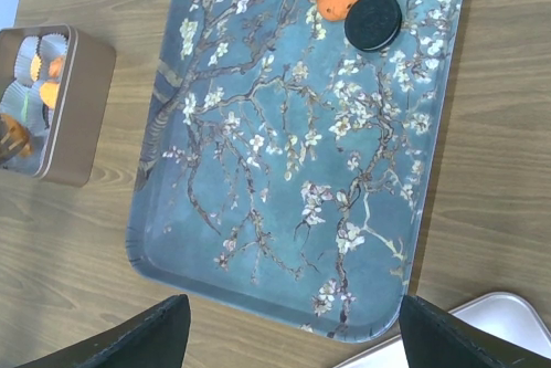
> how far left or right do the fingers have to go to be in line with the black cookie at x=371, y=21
Maybe 0.063 m to the right.
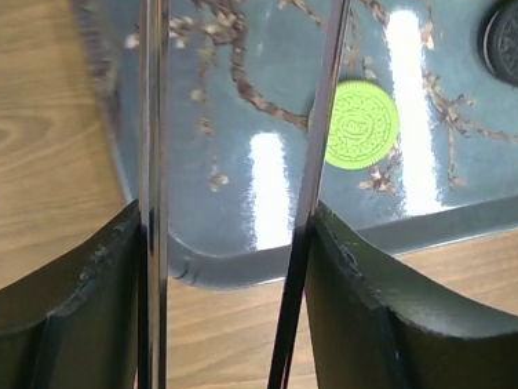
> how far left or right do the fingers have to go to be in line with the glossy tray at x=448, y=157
Maybe 0.114 m to the right.
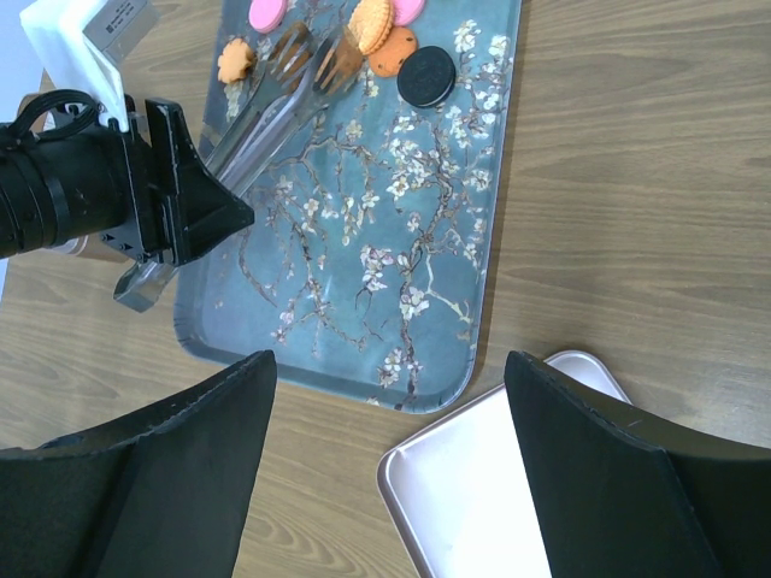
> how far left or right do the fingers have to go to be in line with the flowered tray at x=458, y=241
Maybe 0.051 m to the right.
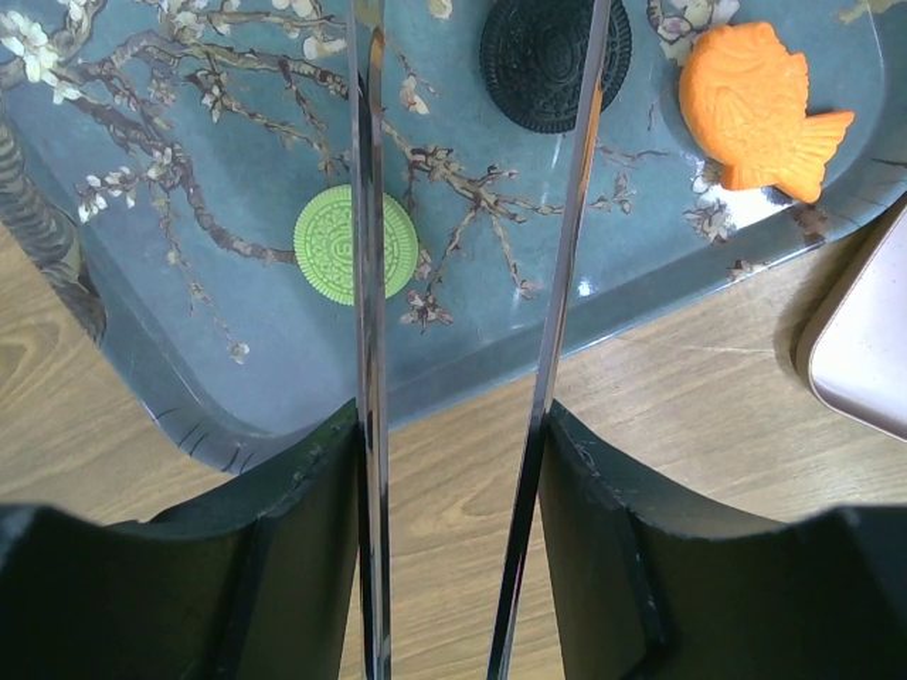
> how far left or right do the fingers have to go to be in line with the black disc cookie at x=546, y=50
Maybe 0.030 m to the right.
